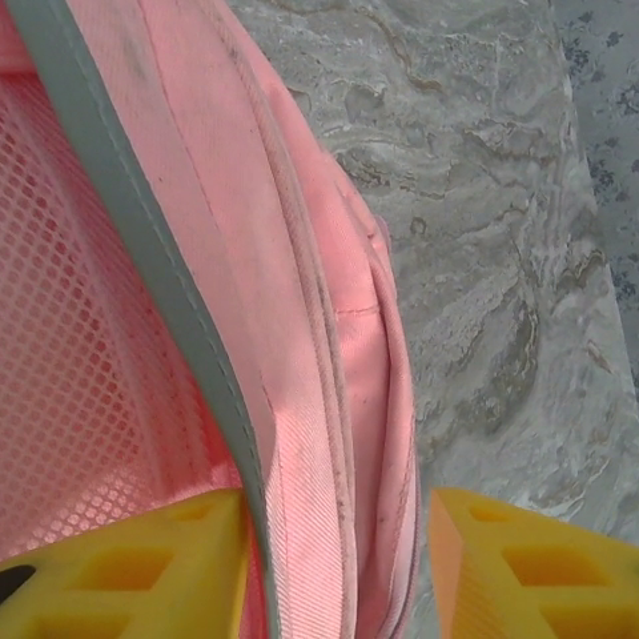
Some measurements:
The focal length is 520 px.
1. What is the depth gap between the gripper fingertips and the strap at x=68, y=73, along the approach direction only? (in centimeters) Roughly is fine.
Roughly 2 centimeters ahead of the tips.
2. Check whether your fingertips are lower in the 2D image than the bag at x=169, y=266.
Yes.
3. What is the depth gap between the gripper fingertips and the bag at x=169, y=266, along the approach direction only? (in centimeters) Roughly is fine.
Roughly 1 centimeter ahead of the tips.
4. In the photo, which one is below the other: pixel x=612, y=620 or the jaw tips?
Pixel x=612, y=620 appears below the jaw tips in the photo.
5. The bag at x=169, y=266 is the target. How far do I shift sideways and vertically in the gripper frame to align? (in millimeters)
Move 28 millimeters to the left and 43 millimeters up.
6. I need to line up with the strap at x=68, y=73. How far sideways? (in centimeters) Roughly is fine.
It comes to 4 centimeters to the left.
